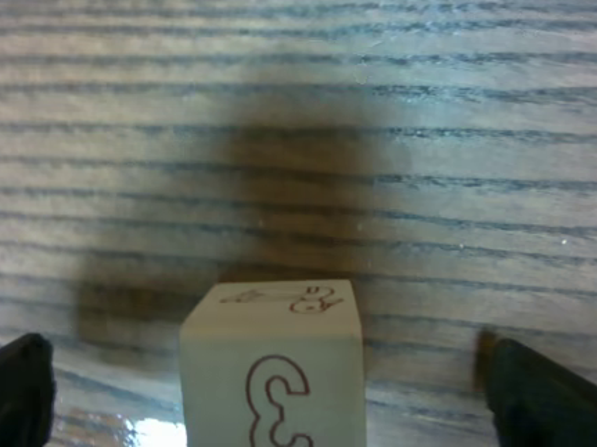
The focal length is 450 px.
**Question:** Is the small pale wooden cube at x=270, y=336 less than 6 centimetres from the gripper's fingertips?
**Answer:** yes

